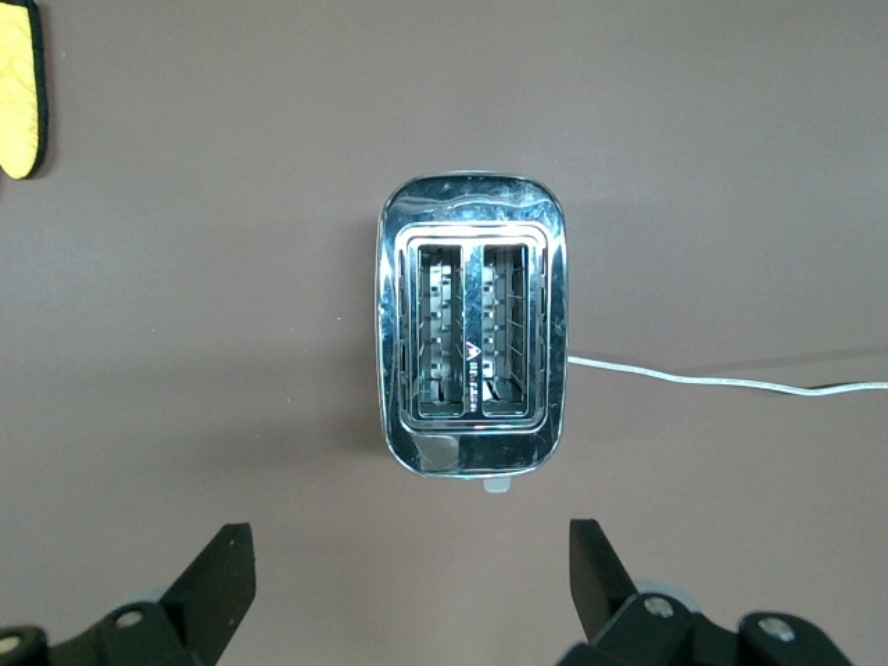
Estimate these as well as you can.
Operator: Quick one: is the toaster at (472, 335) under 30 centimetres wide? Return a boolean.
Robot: true
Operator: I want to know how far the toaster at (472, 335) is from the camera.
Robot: 43.1 centimetres
